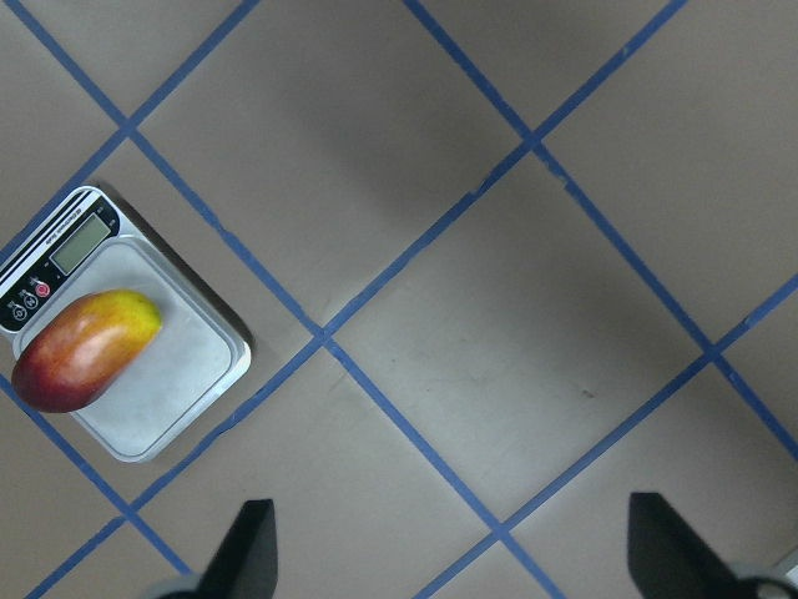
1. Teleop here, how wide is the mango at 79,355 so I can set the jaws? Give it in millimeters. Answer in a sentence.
To grasp the mango at 79,355, the gripper must open about 60 mm.
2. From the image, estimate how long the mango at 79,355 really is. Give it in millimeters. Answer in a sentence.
Physically, the mango at 79,355 is about 114 mm in length.
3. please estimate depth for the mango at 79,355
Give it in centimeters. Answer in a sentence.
The distance from the camera to the mango at 79,355 is 41.8 cm.
